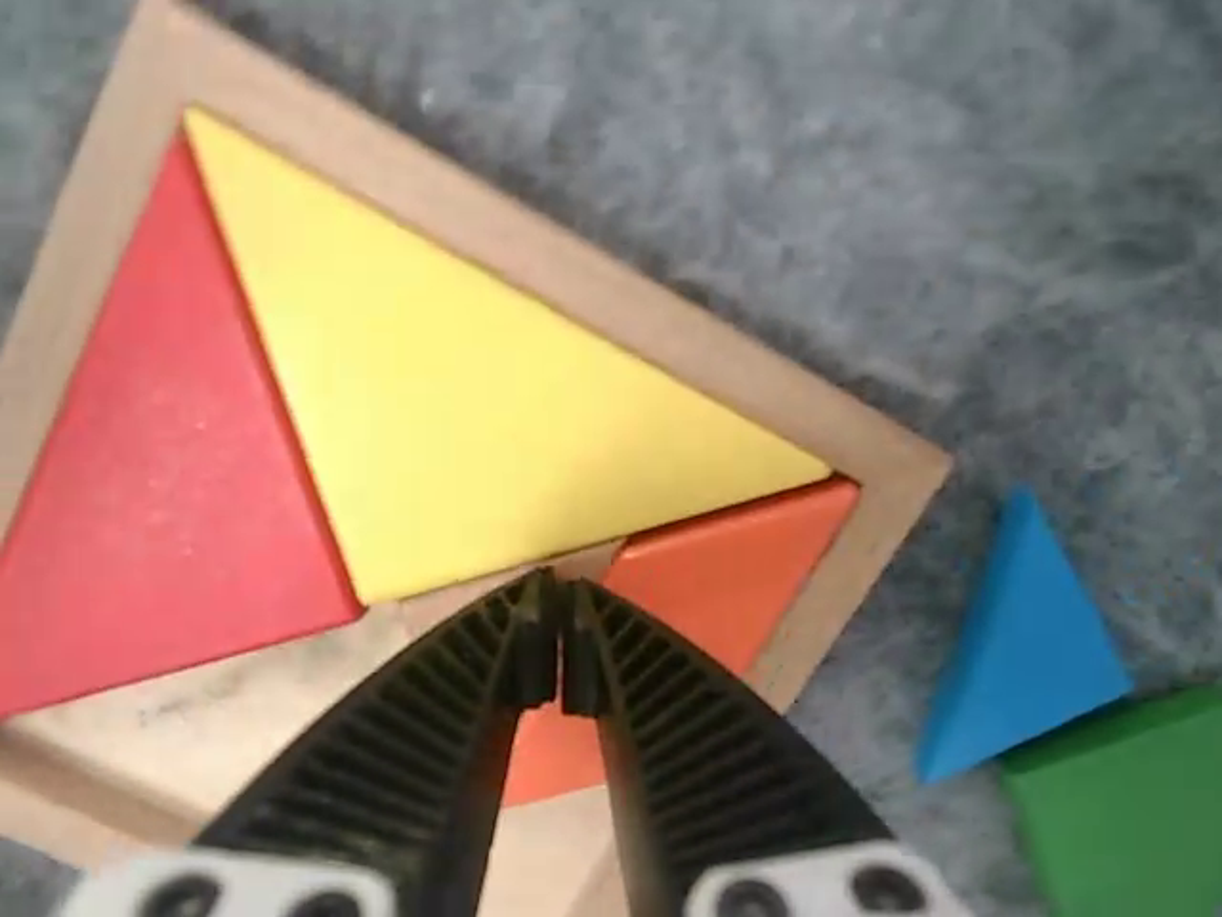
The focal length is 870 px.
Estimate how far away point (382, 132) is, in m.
0.108
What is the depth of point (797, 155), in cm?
11.8
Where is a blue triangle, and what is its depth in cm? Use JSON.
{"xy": [1033, 663], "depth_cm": 12.7}
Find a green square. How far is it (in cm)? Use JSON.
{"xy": [1117, 793], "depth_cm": 13.5}
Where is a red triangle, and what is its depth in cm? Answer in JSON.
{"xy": [172, 545], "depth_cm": 12.2}
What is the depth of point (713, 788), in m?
0.087
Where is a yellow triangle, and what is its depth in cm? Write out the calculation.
Position in the image: (482, 438)
Edge pixels: (349, 574), (510, 288)
Span in pixels = sqrt((510 - 349)^2 + (574 - 288)^2) = 328 px
Actual span ≈ 4.6 cm
Distance from the camera = focal length * actual span / span in pixels = 870 * 4.6 / 328 = 12.2 cm
